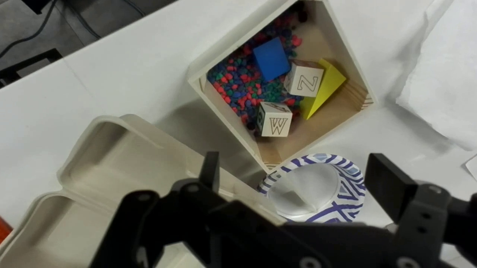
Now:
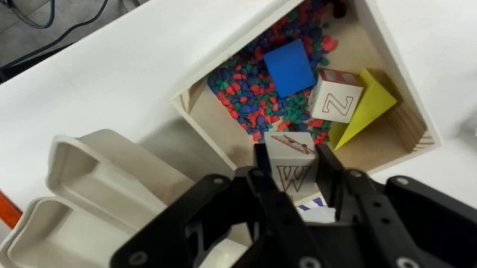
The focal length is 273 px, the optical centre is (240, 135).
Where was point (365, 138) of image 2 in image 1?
[326, 109]
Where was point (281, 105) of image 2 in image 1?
[264, 90]
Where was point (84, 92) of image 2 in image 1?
[91, 89]
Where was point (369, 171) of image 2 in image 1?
[333, 129]
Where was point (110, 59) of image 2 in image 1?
[120, 58]
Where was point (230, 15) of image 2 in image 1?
[224, 20]
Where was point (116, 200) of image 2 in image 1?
[122, 188]
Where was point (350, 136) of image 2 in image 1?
[316, 107]
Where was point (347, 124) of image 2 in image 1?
[314, 98]
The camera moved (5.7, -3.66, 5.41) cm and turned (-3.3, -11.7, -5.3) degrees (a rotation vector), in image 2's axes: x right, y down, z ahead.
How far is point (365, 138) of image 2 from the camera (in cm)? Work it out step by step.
In image 1: (326, 109)
Lens distortion: small
With the camera's turn undone = (326, 109) rotated by (3.3, 11.7, 5.3) degrees = (396, 101)
Disparity in y = 101 − 138 = -37 px
Pixels from centre = 101 − 135 = -34 px
Depth = (focal length × move down − pixels from centre × move ahead) / disparity = (273 × (-3.66) − (-34) × 5.41) / (-37) = (-999.18 − (-183.94)) / (-37) = -815.24 / (-37) = 22.0 cm
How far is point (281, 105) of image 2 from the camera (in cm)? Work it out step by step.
In image 1: (264, 90)
Lens distortion: small
With the camera's turn undone = (264, 90) rotated by (3.3, 11.7, 5.3) degrees = (328, 77)
Disparity in x = 328 − 281 = 47 px
Pixels from centre = 328 − 240 = 88 px
Depth = (focal length × move right − pixels from centre × move ahead) / disparity = (273 × 5.7 − 88 × 5.41) / 47 = (1556.1 − 476.08) / 47 = 1080.02 / 47 = 23.0 cm
